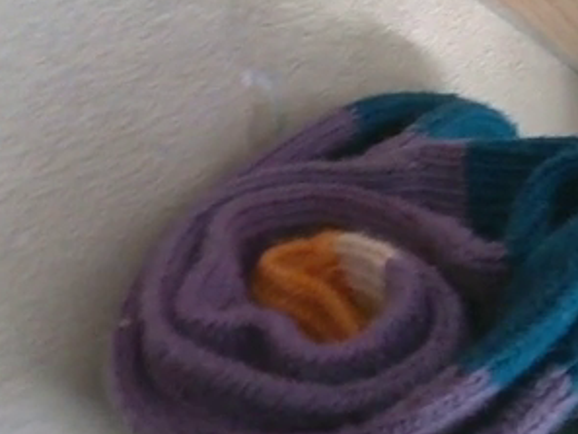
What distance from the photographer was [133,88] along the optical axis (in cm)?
11.0

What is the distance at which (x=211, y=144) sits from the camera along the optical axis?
0.122 metres

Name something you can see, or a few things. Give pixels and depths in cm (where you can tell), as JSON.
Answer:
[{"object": "orange core", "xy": [316, 281], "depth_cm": 10.6}, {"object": "purple sock", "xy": [345, 384]}]

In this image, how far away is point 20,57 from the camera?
96 mm

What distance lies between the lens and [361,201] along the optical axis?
0.367ft

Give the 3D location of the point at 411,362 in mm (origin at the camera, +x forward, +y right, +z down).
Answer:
(94, 15, 18)

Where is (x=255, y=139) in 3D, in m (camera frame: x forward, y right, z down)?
(0.129, -0.006, -0.013)

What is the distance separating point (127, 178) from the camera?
0.364 feet

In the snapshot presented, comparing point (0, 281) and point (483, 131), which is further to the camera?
point (483, 131)

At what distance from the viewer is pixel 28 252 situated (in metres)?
0.100

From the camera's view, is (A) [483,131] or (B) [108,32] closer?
(B) [108,32]

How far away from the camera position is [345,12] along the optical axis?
142 millimetres

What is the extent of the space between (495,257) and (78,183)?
2.23 inches

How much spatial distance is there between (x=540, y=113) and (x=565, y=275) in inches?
4.44

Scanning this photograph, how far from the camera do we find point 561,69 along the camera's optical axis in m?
0.207

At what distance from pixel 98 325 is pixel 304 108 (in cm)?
5.4

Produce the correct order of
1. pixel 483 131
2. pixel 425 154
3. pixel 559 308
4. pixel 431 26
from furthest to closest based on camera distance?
1. pixel 431 26
2. pixel 483 131
3. pixel 425 154
4. pixel 559 308

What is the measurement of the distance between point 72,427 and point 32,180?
0.038 m
